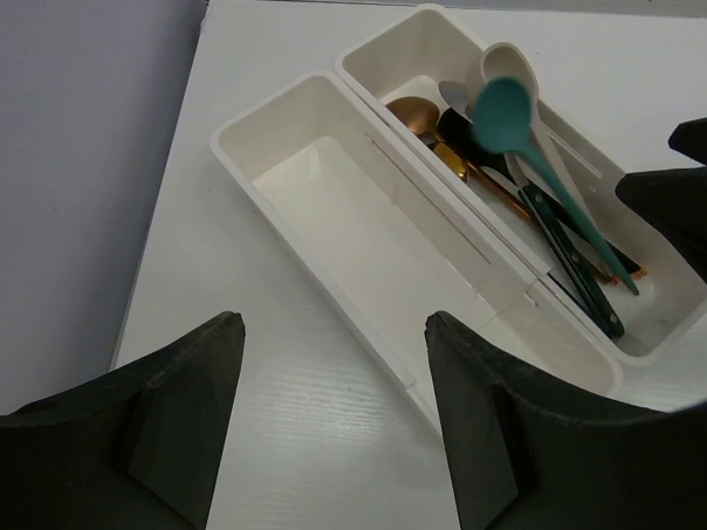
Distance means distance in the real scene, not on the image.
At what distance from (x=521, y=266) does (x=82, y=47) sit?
307 millimetres

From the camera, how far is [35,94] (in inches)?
10.18

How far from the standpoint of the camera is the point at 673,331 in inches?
9.63

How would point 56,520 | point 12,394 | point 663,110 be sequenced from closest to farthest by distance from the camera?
1. point 56,520
2. point 12,394
3. point 663,110

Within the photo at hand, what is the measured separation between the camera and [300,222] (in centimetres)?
33.1

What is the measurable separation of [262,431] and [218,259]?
0.123 m

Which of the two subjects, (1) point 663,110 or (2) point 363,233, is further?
(1) point 663,110

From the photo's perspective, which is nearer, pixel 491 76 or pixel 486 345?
pixel 486 345

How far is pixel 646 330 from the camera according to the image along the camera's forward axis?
28.1 cm

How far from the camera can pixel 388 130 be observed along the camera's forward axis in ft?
0.952

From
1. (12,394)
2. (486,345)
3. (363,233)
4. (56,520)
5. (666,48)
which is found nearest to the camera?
(56,520)

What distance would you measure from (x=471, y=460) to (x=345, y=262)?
0.746 ft

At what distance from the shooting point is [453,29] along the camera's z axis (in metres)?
0.325

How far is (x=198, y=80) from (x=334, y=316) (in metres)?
0.238

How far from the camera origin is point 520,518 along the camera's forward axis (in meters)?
0.072

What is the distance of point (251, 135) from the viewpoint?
30.8cm

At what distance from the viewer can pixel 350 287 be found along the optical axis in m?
0.313

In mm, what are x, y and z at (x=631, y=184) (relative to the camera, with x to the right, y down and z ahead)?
(126, -36, 206)

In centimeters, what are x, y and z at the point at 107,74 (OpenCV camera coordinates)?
(-17.5, -13.5, 32.2)

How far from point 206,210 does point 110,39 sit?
0.448 ft

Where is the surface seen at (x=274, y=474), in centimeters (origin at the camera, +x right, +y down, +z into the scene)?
(-4.8, 12.7, 27.4)

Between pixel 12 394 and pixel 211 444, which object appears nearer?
pixel 211 444

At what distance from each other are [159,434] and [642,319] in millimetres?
309
